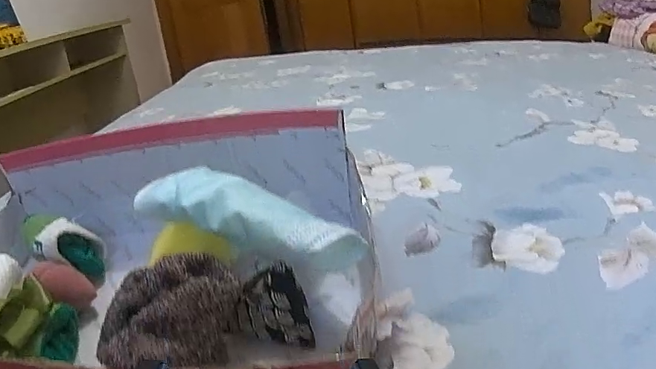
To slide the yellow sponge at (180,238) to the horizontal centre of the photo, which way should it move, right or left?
right
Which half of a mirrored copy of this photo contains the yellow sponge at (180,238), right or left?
right
